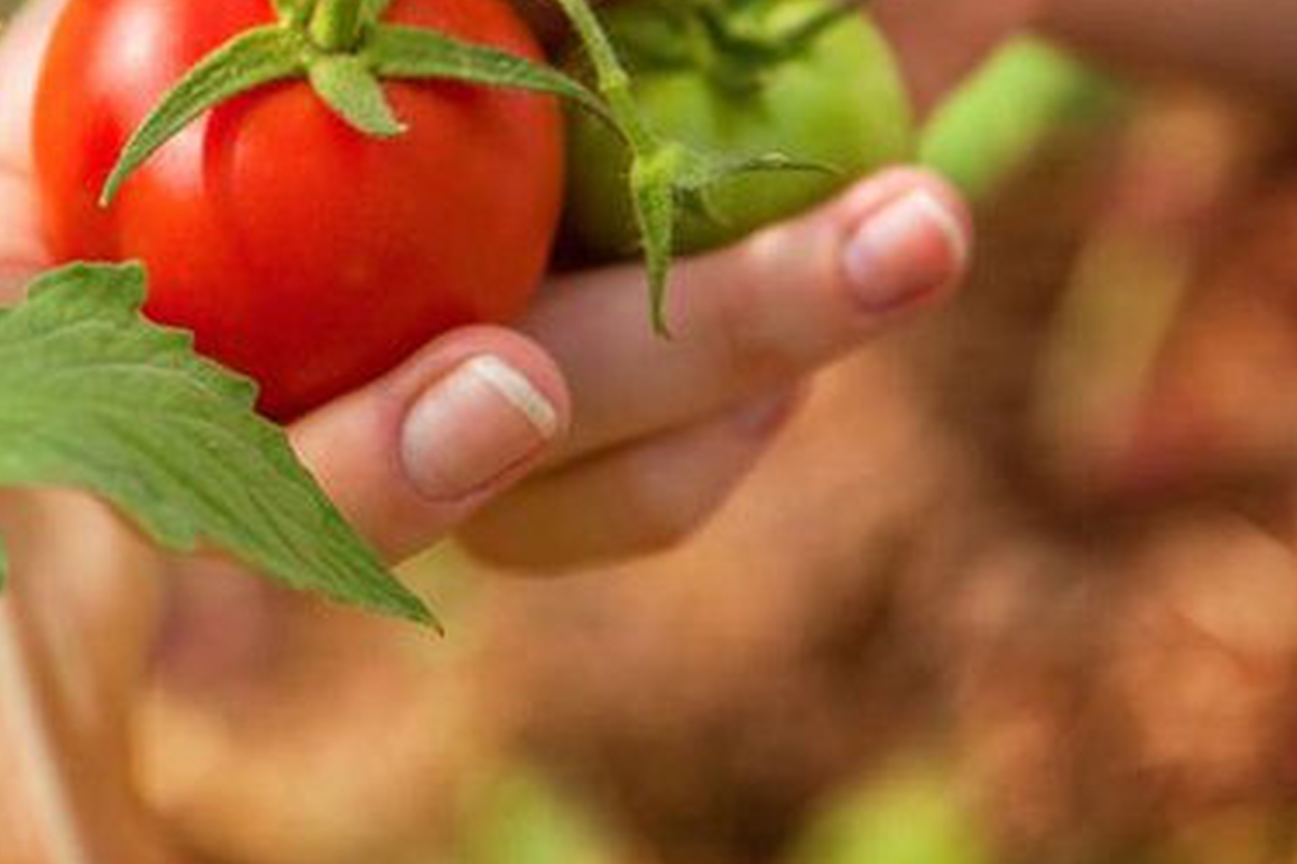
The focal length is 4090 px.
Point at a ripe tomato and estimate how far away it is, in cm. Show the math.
Position in the image: (289, 171)
Edge pixels: (46, 60), (539, 275)
Span in the image = √((539 - 46)² + (275 - 60)²) = 538 px
Physical span ≈ 5.8 cm
Depth = focal length · physical span / span in the image = 4090 · 5.8 / 538 = 44.1 cm
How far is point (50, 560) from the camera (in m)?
0.554
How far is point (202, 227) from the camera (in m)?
0.435
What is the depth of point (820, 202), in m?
0.493
